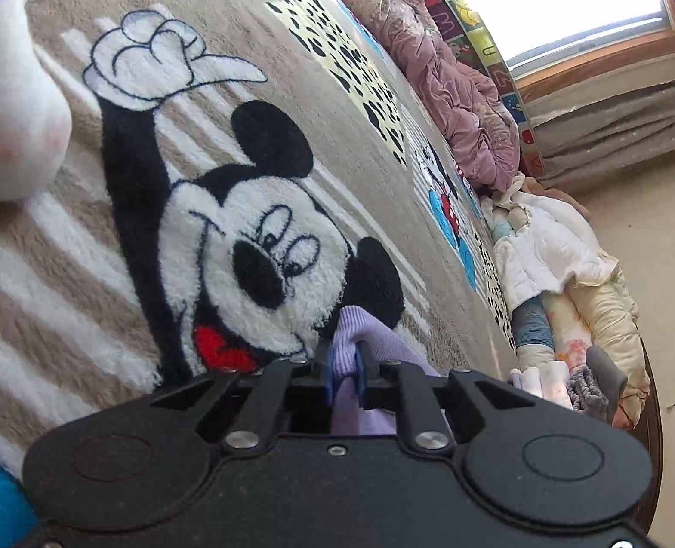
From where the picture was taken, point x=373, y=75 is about 494 millimetres away.
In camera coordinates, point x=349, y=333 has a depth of 147 millimetres.
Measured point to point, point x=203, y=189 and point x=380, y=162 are 226 millimetres apart.
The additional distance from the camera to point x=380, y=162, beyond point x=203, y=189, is 188 millimetres.
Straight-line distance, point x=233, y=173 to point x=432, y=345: 200 millimetres.
